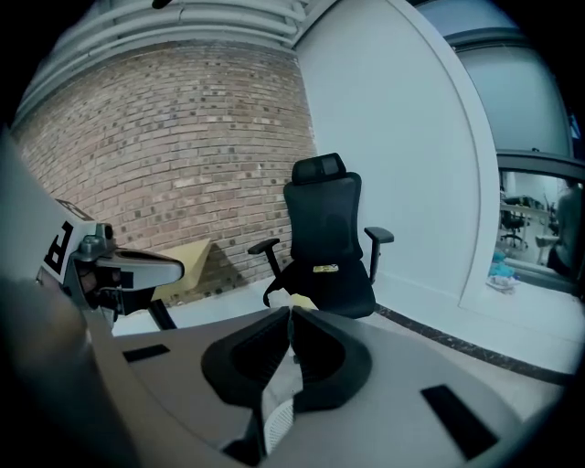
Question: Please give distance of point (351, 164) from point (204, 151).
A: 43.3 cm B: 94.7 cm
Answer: B

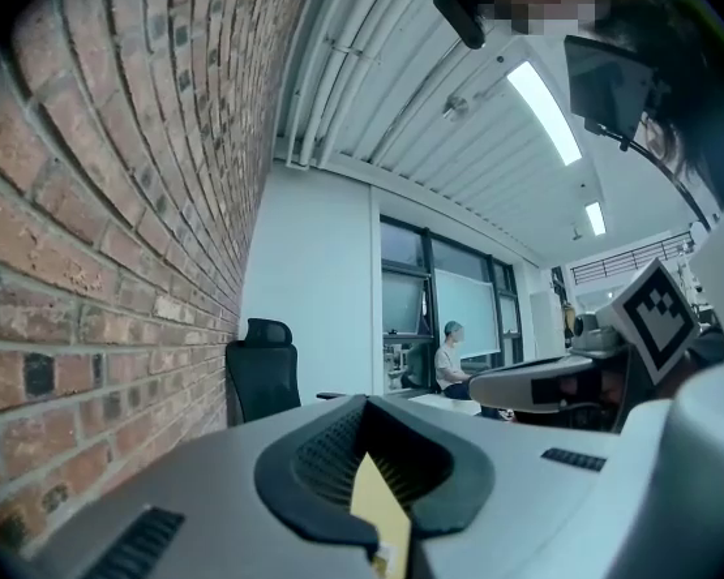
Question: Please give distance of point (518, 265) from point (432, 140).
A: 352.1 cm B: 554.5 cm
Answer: A

